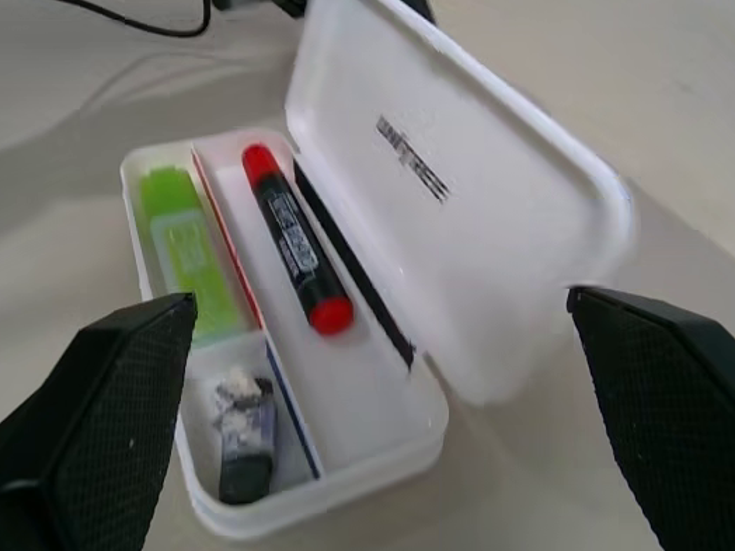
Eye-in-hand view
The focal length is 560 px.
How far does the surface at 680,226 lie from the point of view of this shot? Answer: The surface at 680,226 sits about 30.3 centimetres away.
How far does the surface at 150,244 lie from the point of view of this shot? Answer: The surface at 150,244 sits about 23.2 centimetres away.
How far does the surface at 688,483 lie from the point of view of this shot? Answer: The surface at 688,483 sits about 7.1 centimetres away.
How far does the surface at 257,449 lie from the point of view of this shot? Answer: The surface at 257,449 sits about 18.0 centimetres away.
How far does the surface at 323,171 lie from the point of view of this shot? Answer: The surface at 323,171 sits about 25.7 centimetres away.
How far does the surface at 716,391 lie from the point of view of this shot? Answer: The surface at 716,391 sits about 6.6 centimetres away.
